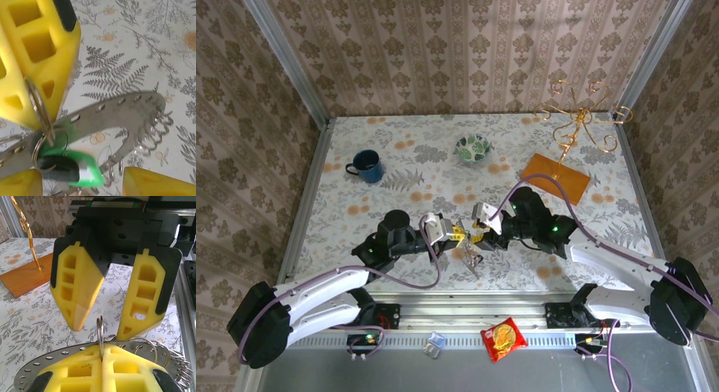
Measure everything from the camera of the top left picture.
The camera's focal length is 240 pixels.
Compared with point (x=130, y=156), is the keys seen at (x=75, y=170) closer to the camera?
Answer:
Yep
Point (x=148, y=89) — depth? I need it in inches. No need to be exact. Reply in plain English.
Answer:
The camera sees point (x=148, y=89) at a depth of 12 in.
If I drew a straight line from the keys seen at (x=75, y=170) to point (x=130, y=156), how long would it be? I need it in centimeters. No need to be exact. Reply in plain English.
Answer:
A straight line from the keys seen at (x=75, y=170) to point (x=130, y=156) would be 17 cm long.
